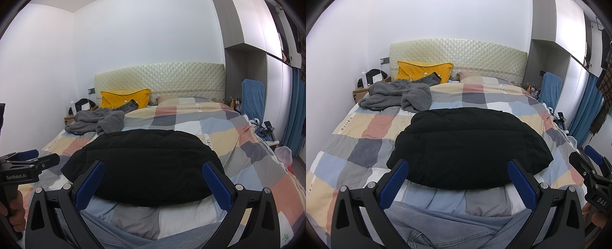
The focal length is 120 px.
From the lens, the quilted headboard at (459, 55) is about one hundred eighteen centimetres away.
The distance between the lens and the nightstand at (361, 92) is one hundred one centimetres.
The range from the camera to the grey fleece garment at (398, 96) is seventy-five centimetres.
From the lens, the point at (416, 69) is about one hundred twelve centimetres away.
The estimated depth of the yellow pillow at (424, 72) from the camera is one hundred thirteen centimetres.
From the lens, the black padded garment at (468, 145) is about thirty-two centimetres away.
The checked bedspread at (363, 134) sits forty-nine centimetres from the camera.
